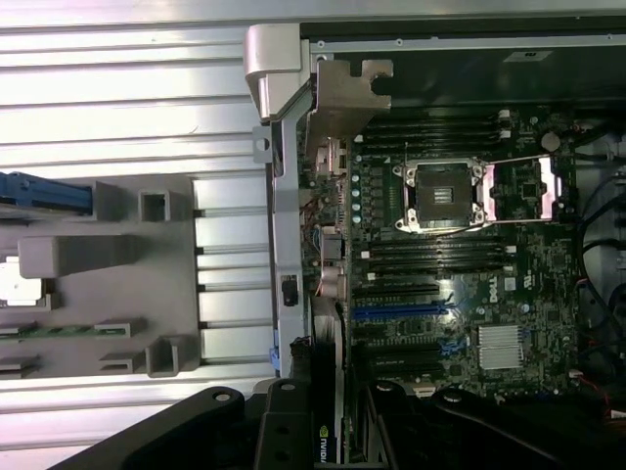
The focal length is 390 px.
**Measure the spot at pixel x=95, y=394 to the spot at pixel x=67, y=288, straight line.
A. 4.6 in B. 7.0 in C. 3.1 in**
A.

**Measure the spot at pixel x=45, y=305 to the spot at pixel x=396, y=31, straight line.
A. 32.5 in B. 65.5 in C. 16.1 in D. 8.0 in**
C.

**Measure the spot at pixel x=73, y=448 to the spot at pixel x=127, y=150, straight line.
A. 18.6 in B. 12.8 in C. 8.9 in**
B.

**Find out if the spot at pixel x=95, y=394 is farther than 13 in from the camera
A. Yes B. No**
A.

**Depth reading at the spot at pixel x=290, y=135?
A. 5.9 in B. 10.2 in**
B.

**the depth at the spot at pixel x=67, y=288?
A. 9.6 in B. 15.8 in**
B.

